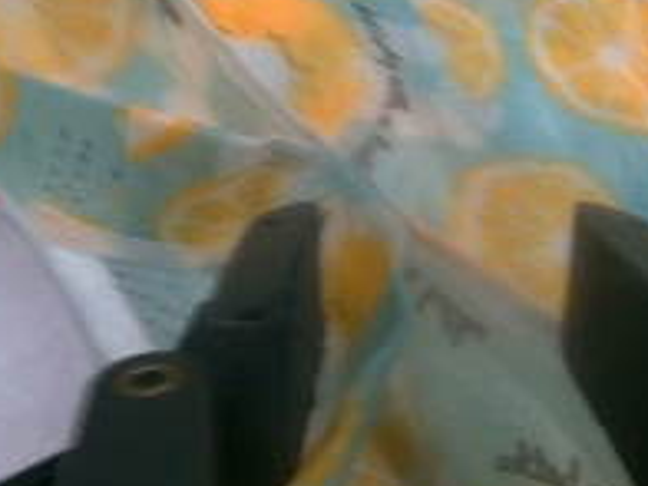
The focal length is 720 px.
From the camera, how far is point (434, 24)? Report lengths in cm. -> ~17.9 cm
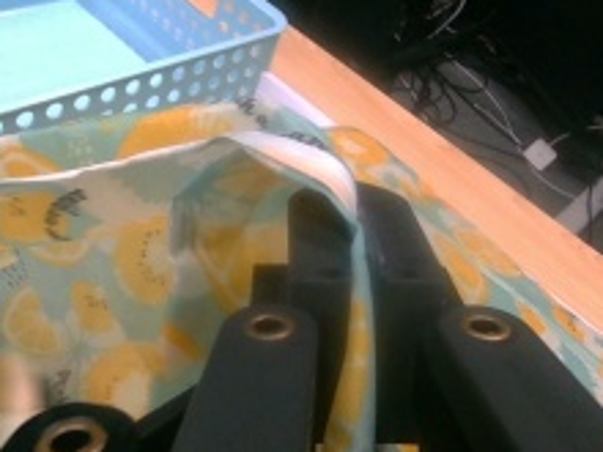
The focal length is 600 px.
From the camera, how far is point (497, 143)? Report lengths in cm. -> ~170.8 cm
